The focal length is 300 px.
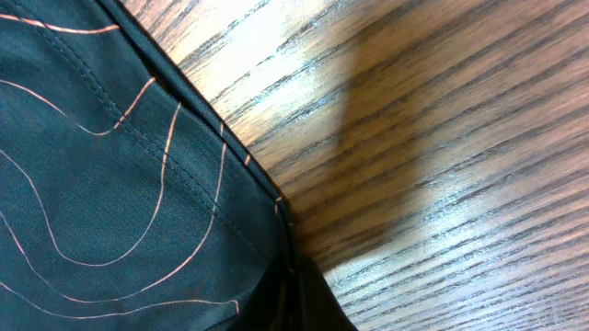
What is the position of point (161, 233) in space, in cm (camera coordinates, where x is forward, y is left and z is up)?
(9.9, 4.4, -2.3)

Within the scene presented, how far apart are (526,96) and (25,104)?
13.8cm

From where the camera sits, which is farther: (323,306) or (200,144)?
(200,144)

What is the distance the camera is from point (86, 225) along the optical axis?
0.342 feet

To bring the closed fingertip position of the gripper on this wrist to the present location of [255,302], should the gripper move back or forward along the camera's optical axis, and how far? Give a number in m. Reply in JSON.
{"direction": "back", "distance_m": 0.031}

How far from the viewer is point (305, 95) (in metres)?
0.076

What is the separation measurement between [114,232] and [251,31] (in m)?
0.082

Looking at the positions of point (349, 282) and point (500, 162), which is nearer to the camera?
point (500, 162)

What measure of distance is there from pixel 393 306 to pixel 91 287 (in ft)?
0.376

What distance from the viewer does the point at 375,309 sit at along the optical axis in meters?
0.098

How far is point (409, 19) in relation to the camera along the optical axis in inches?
2.58

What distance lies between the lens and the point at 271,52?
73 millimetres

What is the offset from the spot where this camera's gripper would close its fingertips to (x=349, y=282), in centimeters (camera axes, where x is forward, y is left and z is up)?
(0.1, -1.9, -0.3)

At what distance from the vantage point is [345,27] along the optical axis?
0.068 meters

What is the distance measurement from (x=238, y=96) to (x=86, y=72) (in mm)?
44

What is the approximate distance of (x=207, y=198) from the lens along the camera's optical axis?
91 millimetres

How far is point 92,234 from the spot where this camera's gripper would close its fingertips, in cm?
7.2

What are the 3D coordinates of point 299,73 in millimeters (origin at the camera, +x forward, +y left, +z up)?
(74, -2, 23)

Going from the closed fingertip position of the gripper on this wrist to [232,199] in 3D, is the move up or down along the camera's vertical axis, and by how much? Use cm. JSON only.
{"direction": "up", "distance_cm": 2.4}

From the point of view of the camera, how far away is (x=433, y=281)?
90 mm

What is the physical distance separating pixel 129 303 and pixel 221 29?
11.0 cm

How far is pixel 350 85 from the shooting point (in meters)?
0.073

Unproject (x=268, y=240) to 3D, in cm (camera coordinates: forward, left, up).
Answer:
(9.3, 0.7, -2.4)

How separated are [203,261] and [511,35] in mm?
105
